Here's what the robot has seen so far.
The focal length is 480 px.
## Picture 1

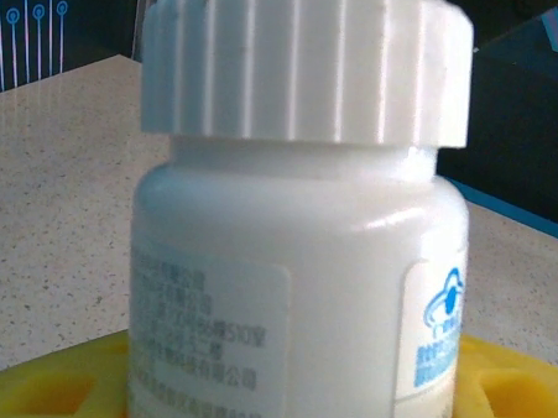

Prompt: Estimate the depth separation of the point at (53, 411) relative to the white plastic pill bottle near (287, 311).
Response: 1.0 in

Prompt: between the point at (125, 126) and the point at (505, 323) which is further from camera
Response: the point at (125, 126)

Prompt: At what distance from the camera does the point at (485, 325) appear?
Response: 17.5 in

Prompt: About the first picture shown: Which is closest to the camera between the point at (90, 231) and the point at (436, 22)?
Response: the point at (436, 22)

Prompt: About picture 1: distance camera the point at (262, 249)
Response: 1.8 in

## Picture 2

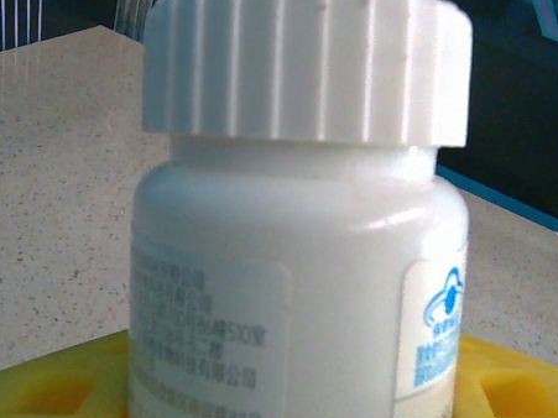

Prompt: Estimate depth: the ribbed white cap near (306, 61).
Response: 1.7 in

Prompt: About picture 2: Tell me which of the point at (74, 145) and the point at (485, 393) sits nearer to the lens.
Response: the point at (485, 393)

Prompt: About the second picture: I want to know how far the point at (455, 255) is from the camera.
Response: 2.3 in

